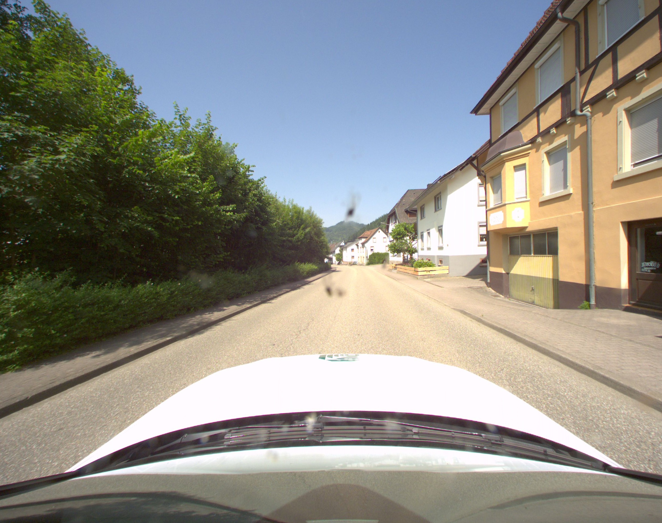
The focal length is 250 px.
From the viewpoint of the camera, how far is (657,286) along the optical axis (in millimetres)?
5770

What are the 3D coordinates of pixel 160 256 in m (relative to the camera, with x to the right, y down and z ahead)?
(-6.85, -0.12, 9.66)

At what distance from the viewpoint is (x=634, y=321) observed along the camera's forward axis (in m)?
5.12

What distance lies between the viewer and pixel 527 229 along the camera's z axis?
32.0 ft

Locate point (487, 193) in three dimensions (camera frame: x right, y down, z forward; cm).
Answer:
(715, -306, 1162)

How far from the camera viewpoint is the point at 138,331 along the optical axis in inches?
247

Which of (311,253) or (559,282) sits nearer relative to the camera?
(559,282)

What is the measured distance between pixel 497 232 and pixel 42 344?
15.2m

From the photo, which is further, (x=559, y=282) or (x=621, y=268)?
(x=559, y=282)

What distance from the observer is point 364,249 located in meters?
79.6

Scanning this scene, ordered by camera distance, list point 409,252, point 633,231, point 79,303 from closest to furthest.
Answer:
point 79,303
point 633,231
point 409,252

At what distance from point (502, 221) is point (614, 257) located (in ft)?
14.3

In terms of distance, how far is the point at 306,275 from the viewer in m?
25.3

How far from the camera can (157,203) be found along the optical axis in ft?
27.0

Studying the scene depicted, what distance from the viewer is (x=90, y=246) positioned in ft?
25.9

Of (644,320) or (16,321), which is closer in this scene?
(16,321)

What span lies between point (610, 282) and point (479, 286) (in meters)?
6.50

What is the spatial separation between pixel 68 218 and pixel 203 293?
157 inches

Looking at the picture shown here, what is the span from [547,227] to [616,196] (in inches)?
104

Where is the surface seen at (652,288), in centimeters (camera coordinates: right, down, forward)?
(749, 67, 586)

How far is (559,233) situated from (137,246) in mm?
13528

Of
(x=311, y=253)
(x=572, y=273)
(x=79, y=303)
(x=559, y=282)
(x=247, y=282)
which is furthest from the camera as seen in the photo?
(x=311, y=253)

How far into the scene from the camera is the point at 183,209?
9360 mm
